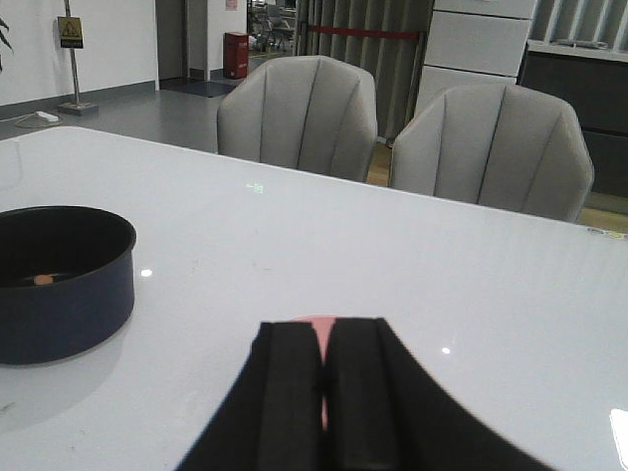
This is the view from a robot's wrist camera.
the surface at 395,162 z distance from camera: 1.260 m.
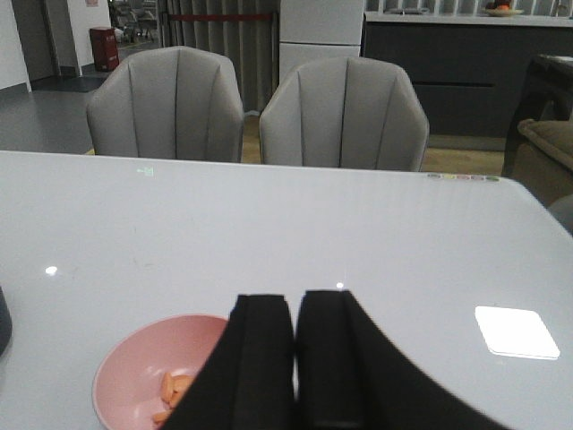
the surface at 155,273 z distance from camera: 0.571 m.
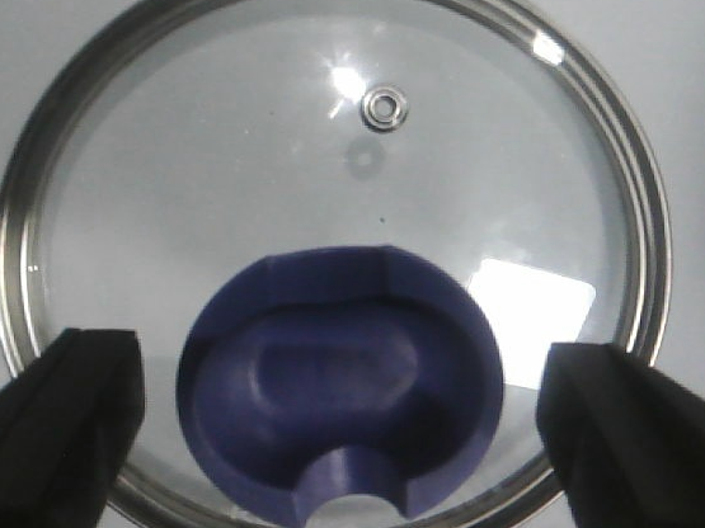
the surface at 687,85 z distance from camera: 0.163 m.
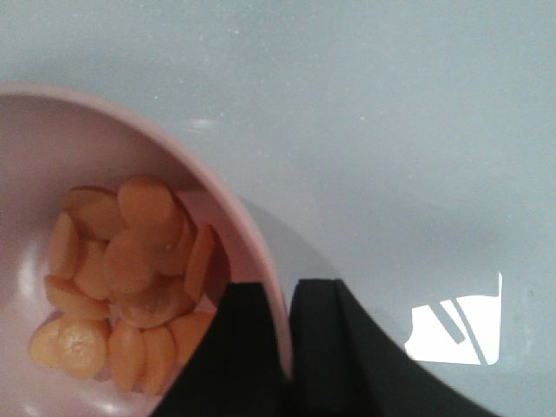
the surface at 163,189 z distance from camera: 0.136 m.
